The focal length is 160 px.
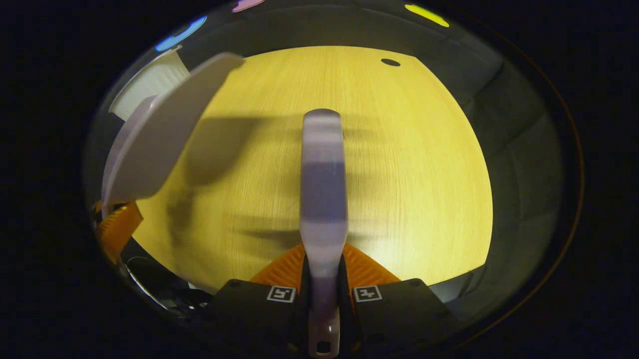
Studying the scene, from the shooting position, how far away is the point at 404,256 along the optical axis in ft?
0.493

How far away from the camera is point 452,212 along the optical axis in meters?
0.160

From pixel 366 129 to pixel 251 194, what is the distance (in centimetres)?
17.7

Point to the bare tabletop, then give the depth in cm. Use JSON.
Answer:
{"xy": [424, 174], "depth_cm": 17.8}

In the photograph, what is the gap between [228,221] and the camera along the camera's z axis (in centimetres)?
17.3

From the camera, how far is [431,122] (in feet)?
0.654

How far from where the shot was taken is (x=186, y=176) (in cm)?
19.5

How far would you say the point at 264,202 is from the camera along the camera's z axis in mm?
178

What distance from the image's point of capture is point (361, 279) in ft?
0.269

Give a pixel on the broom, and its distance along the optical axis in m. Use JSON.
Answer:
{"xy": [324, 189], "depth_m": 0.109}

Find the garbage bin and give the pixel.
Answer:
[149, 82]

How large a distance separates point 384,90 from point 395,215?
0.236m

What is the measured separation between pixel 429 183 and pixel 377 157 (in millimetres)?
82

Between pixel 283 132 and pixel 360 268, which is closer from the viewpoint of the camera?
pixel 360 268

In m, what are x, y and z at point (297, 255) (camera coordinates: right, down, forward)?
(-0.018, 0.065, 0.115)

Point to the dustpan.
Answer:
(155,134)

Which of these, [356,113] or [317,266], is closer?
[317,266]

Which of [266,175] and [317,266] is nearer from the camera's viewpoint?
[317,266]

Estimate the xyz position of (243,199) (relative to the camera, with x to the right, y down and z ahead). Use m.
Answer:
(-0.094, 0.022, 0.180)

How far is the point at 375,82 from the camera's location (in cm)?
22.8

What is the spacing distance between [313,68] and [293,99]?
4.93 inches
